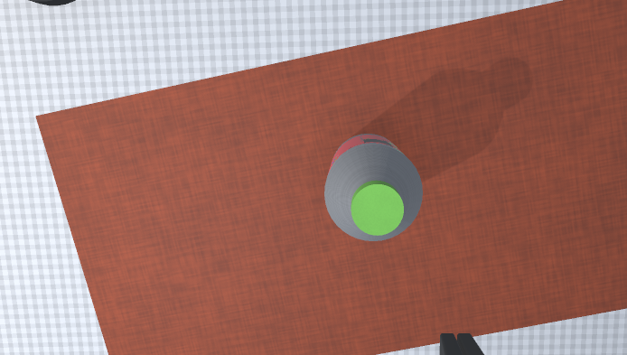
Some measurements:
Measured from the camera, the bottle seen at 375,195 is 270mm away.
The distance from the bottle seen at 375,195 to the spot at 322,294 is 209mm.
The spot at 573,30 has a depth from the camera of 397mm.
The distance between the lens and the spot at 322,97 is 423mm.
